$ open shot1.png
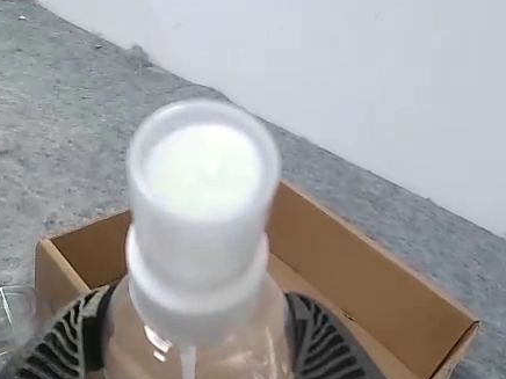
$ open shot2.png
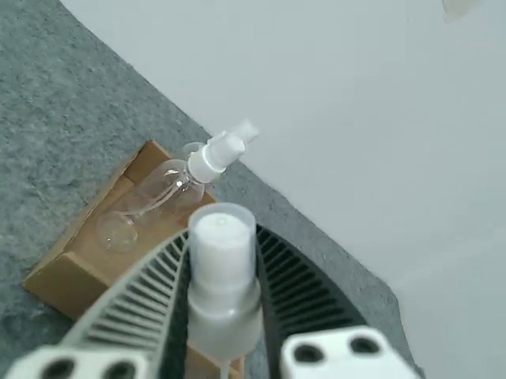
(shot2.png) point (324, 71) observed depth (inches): 18.8
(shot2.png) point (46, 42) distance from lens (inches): 12.7
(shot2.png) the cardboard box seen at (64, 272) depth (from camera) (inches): 7.9
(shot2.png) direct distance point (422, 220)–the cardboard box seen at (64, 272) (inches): 24.0
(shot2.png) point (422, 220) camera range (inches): 25.6
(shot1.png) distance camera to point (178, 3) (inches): 23.4
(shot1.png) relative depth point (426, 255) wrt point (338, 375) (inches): 14.0
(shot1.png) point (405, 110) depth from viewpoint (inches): 20.6
